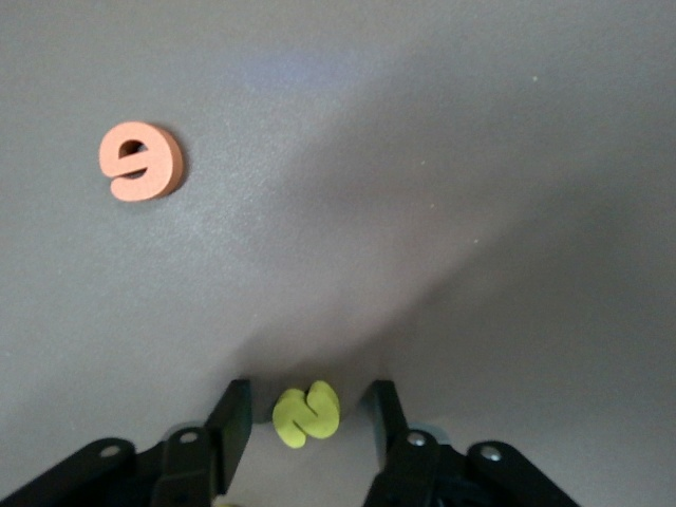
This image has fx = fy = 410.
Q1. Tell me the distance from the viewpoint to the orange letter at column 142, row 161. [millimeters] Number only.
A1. 136

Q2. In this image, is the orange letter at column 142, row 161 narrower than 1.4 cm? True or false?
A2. false

